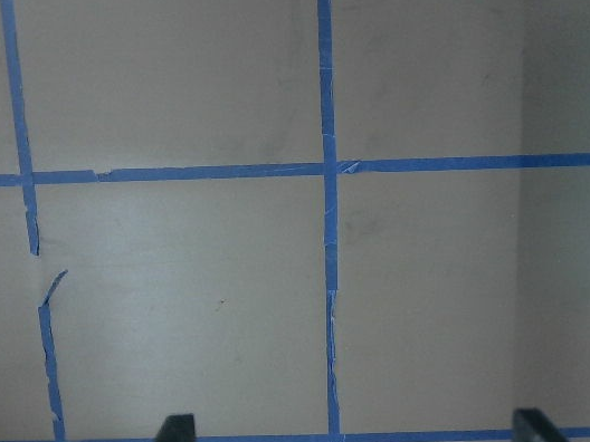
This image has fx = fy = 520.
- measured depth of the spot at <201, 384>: 45.4 cm.
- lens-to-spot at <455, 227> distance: 41.9 cm.
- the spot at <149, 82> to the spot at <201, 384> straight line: 25.8 cm.
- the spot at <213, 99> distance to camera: 41.1 cm.
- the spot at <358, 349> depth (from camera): 44.2 cm.
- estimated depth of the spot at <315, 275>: 43.2 cm.
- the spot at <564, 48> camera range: 39.1 cm.
